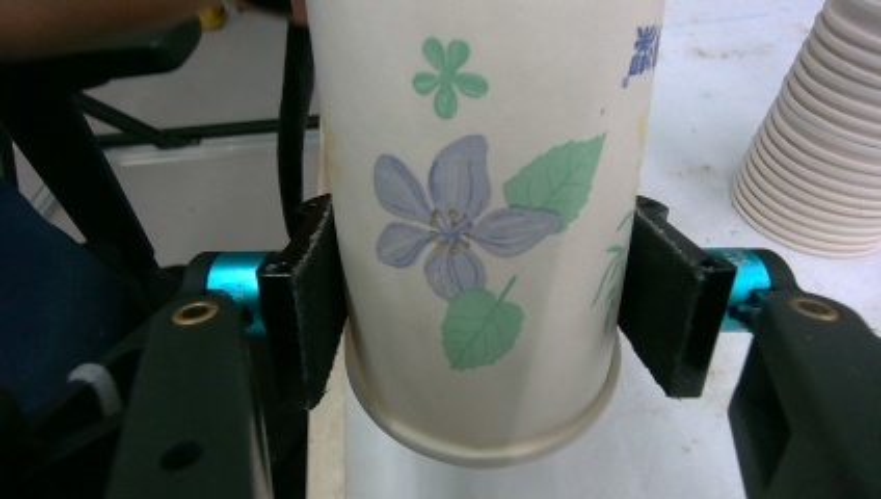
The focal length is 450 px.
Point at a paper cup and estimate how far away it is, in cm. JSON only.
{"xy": [485, 94], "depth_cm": 6.2}
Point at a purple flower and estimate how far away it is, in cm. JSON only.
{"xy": [441, 225], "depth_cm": 7.1}
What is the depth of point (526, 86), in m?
0.061
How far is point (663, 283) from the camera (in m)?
0.081
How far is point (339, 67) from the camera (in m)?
0.068
